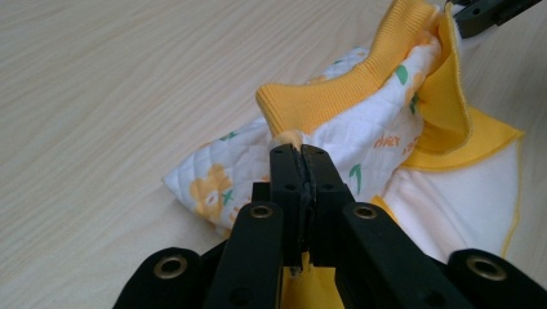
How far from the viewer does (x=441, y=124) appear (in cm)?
16.1

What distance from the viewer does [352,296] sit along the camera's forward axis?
6.8 cm

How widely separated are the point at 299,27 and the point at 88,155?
220 millimetres

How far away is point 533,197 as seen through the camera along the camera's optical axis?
7.85 inches

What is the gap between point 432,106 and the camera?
0.152 m

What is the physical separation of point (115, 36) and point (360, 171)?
255 mm

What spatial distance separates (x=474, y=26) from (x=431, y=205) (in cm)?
11.2

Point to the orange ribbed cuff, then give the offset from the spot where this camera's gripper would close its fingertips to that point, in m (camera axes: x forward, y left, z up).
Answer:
[336,97], offset (0.004, -0.017, 0.032)

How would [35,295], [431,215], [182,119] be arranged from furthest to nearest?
[182,119], [431,215], [35,295]

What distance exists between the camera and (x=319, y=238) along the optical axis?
8.0 cm

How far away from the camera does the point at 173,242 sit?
0.168 m

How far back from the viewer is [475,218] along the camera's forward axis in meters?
0.189

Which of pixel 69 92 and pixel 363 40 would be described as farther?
pixel 363 40

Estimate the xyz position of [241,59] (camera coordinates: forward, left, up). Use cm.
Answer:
(25.2, 2.9, 8.6)

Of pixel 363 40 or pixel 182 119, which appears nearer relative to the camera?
pixel 182 119

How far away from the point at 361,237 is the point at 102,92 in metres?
0.235

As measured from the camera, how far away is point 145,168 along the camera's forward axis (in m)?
0.191

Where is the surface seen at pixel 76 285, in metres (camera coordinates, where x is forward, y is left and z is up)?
(0.153, 0.108, -0.072)
